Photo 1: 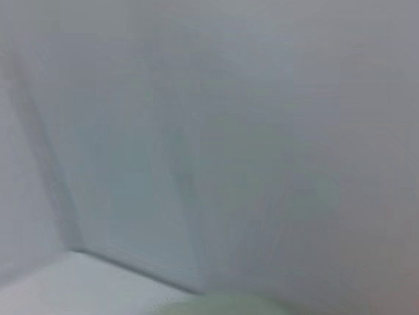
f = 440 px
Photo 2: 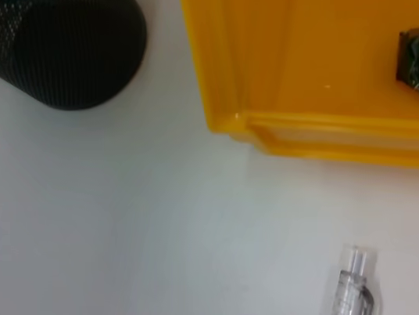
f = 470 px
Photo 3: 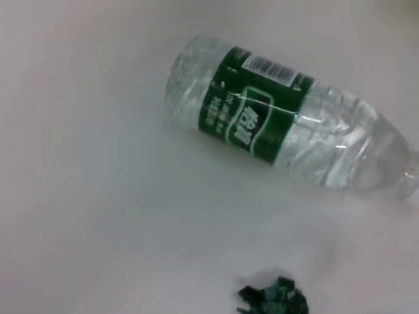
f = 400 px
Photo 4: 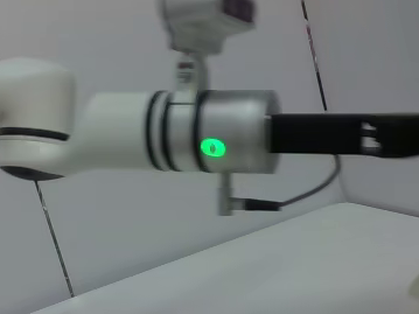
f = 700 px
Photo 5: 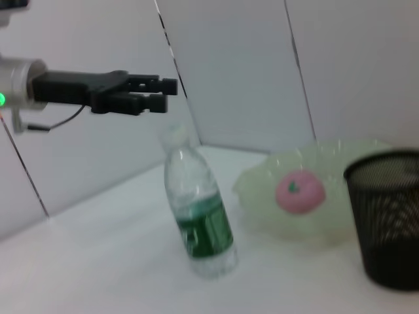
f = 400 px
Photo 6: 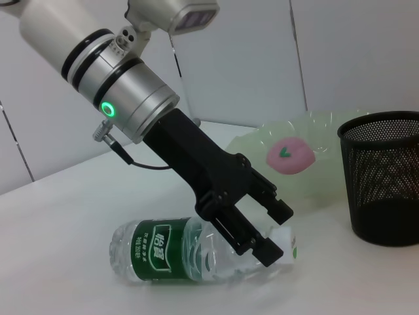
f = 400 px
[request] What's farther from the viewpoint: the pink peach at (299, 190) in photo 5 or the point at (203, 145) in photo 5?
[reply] point at (203, 145) in photo 5
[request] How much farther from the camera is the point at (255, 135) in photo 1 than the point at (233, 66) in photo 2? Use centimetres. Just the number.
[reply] 30.3
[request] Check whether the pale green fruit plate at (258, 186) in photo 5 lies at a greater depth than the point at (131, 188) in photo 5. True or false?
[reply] False
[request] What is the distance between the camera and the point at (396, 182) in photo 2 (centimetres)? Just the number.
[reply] 20.9
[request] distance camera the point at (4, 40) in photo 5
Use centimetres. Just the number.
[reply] 77.3
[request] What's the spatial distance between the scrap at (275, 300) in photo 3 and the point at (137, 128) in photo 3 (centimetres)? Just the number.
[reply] 15.0
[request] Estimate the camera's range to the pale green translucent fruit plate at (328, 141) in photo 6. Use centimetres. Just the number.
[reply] 59.7
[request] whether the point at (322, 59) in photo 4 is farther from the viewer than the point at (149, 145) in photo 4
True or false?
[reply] True
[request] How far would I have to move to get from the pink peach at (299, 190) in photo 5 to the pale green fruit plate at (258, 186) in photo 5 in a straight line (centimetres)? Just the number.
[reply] 7.8
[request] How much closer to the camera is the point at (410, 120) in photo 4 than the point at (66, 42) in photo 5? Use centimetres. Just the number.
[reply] 38.9
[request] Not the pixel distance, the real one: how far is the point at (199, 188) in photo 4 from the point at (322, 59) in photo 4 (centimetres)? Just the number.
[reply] 23.6
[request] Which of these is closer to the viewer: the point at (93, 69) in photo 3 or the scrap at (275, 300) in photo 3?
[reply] scrap at (275, 300) in photo 3
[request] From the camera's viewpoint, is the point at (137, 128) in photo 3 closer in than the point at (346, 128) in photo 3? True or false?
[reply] False
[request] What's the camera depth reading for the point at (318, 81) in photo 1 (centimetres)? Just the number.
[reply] 39.8
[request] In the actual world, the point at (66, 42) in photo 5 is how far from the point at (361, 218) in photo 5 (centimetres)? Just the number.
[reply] 71.0
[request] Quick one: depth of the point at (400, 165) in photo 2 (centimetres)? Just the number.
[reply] 18.7
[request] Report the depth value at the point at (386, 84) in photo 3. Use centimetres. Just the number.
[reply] 29.4
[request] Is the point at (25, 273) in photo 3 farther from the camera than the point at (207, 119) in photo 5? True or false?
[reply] False
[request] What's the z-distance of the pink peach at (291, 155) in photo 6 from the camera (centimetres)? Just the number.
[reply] 52.2
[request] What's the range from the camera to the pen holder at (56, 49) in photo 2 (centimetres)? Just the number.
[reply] 21.0
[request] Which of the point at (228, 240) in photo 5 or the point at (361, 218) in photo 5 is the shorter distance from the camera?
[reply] point at (361, 218) in photo 5
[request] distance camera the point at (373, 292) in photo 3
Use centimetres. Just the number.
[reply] 24.6
